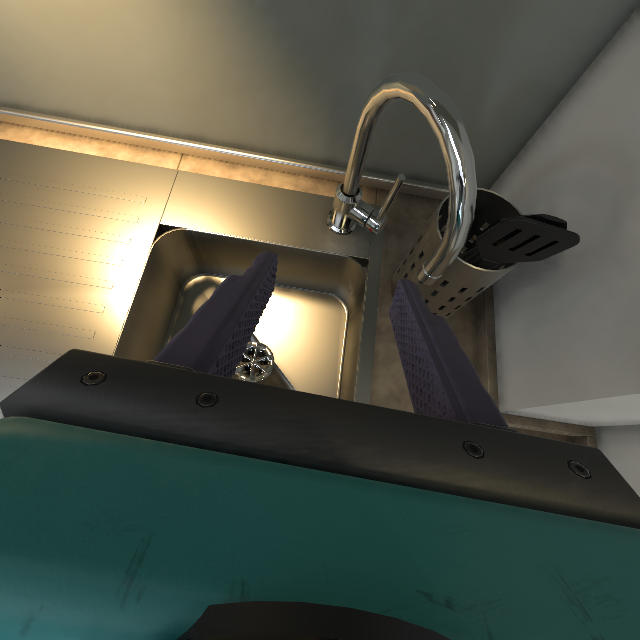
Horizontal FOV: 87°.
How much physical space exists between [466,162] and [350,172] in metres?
0.215

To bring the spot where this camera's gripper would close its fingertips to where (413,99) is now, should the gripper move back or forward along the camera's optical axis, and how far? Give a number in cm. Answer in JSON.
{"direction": "forward", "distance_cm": 9.7}

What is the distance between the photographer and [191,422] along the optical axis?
66 mm

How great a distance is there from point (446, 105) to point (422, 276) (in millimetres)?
170

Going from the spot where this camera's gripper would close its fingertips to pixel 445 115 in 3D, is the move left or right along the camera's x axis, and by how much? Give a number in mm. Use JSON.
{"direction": "right", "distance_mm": 96}

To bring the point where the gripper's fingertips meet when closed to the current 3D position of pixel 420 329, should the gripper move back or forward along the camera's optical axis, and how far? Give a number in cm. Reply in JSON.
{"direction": "back", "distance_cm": 6.0}

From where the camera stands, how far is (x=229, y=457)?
0.061 metres

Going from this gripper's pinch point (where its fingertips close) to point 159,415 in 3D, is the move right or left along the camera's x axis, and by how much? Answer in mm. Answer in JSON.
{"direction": "left", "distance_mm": 41}

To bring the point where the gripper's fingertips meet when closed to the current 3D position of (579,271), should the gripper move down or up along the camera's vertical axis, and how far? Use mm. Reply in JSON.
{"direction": "up", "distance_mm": 32}

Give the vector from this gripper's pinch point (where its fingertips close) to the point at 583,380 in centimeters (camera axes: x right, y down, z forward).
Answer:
(26.1, 8.4, 14.0)

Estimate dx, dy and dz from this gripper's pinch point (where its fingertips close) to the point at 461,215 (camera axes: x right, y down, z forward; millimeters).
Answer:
(119, -73, 99)

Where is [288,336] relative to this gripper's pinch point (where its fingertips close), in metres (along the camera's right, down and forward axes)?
(-0.072, 0.055, 0.470)

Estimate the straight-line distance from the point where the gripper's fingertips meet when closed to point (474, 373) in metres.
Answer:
0.105

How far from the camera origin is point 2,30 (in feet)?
1.518

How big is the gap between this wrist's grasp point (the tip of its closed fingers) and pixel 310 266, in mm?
420

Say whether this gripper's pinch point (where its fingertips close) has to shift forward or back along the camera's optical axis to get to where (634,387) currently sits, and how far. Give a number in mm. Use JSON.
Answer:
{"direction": "forward", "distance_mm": 87}

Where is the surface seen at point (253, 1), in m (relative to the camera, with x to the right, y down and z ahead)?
(-0.077, -0.370, 0.393)

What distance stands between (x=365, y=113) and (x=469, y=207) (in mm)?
176

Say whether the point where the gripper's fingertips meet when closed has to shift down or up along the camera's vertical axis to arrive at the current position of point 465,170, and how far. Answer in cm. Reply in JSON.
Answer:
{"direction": "up", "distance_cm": 10.5}

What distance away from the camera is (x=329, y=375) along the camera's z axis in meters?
0.658
